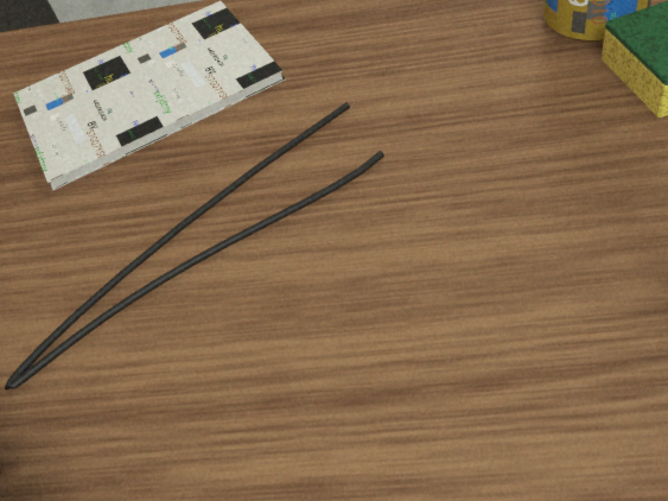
Find the real distance, not the image one, between the spot at 592,246 and the sponge at 667,58. (in inches) -> approx 6.4 inches
Which of the book at 142,92 and the spot at 592,246 is at the front, depth-wise? -> Pretty sure it's the spot at 592,246.
What is the distance between the camera and the sponge at 667,58? (in inches) -> 20.8 inches, roughly.
What's the camera's distance to the spot at 268,128? (in inches) -> Depth: 24.4 inches.
